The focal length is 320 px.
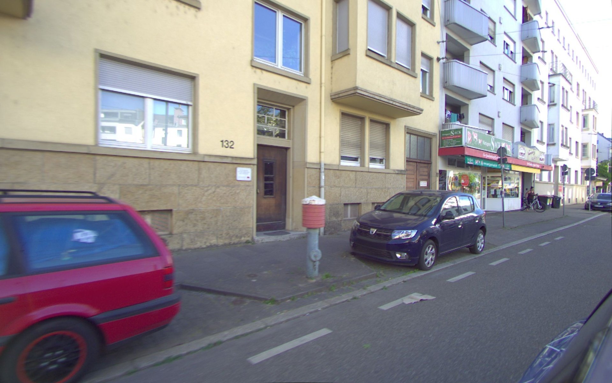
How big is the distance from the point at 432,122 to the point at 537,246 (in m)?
6.66

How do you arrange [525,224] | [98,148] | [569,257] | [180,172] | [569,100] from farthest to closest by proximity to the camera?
1. [569,100]
2. [525,224]
3. [569,257]
4. [180,172]
5. [98,148]

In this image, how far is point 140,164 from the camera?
6208 mm

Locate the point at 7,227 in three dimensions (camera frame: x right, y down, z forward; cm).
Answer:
(-213, 28, 229)

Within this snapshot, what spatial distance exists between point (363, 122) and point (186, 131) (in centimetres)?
607

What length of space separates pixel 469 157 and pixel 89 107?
13.5 meters

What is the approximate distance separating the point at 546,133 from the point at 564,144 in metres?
2.44

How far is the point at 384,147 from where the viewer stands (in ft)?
38.4

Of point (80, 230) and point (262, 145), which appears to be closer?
point (80, 230)

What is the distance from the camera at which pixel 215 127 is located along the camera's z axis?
7272 millimetres

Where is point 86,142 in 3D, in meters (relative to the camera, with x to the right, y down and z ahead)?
(-3.87, -0.78, 5.68)

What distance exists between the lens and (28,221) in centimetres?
250

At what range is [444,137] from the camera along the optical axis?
14.1m

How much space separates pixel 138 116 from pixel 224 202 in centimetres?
247

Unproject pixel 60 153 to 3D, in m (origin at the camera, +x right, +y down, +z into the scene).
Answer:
(-4.12, -0.57, 5.40)

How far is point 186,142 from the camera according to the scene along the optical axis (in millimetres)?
7088

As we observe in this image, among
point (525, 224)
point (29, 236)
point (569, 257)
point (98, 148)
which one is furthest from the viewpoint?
point (525, 224)

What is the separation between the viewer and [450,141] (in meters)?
14.8

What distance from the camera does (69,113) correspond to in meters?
5.50

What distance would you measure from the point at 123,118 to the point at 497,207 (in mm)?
21044

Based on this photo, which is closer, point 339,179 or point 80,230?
point 80,230

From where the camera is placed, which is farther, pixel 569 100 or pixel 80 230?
pixel 569 100

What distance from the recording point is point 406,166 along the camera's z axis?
12363 millimetres
